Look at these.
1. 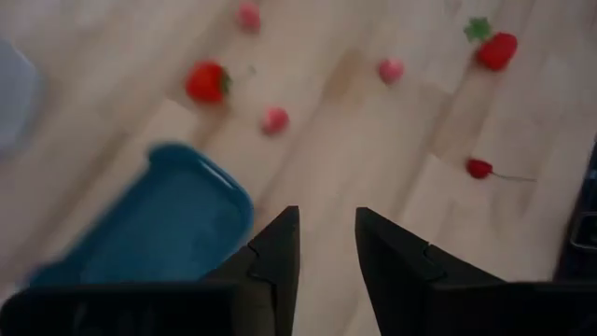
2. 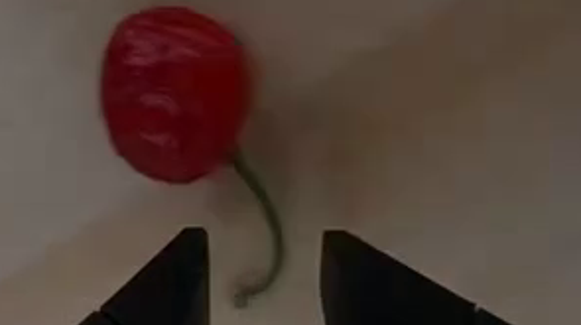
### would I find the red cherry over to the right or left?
left

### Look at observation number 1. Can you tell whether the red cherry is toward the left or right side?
right

